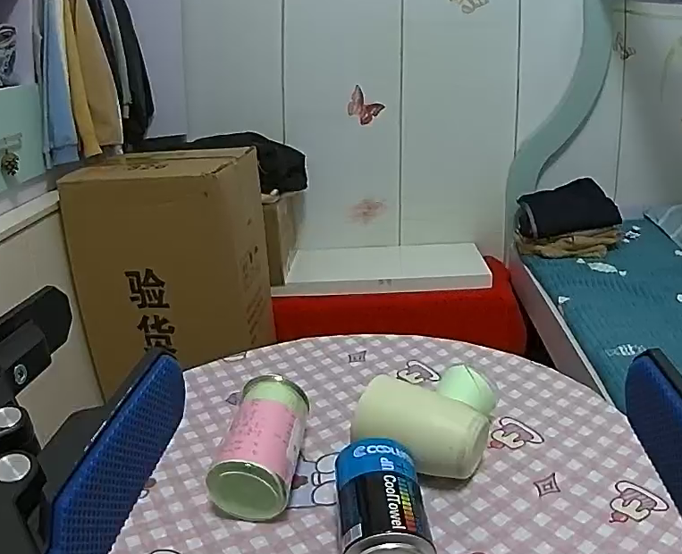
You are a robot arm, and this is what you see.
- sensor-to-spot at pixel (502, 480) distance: 0.5 meters
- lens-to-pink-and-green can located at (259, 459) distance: 0.4 meters
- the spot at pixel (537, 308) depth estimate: 1.5 meters
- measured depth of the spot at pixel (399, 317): 1.6 meters
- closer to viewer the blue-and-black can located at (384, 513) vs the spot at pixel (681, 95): The blue-and-black can located at (384, 513)
